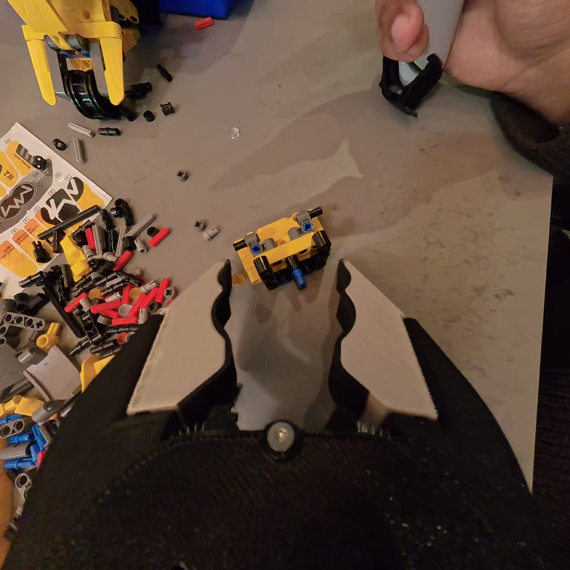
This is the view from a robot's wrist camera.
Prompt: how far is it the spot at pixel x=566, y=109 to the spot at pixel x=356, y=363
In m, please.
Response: Around 0.208m.

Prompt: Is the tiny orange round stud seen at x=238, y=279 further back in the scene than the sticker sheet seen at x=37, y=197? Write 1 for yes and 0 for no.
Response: 0

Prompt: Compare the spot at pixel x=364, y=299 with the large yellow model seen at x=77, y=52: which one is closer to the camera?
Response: The spot at pixel x=364, y=299 is closer.

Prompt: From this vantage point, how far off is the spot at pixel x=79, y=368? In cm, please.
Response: Depth: 15.0cm.

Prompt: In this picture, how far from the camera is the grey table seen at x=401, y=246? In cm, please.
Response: Estimated at 15.5cm.

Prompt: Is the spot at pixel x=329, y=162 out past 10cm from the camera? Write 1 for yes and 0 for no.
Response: 1

